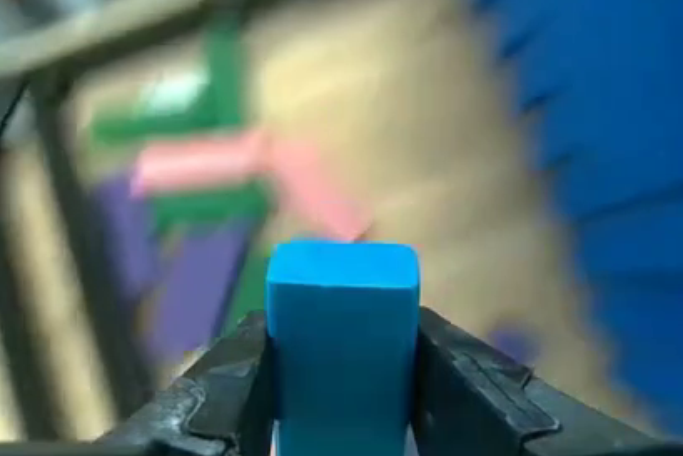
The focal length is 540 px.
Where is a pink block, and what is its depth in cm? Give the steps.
Pixel: (207, 162)
Opposite edges: (136, 170), (264, 155)
Span in the image = √((264 - 136)² + (170 - 155)²) = 129 px
Actual span ≈ 8.0 cm
Distance from the camera = focal length × actual span / span in the image = 540 × 8.0 / 129 = 33.5 cm
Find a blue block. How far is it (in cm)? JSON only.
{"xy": [344, 286], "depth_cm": 8.7}
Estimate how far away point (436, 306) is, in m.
0.315
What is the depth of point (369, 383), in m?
0.092
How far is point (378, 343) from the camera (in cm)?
8.9
